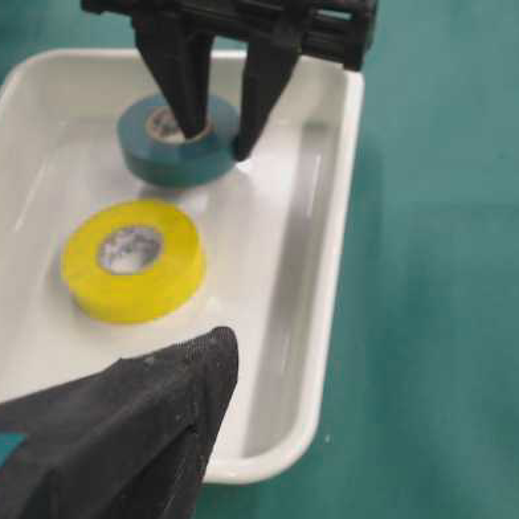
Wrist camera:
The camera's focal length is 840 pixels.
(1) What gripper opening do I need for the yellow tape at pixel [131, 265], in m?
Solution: approx. 0.074 m
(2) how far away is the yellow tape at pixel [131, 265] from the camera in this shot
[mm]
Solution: approx. 466 mm
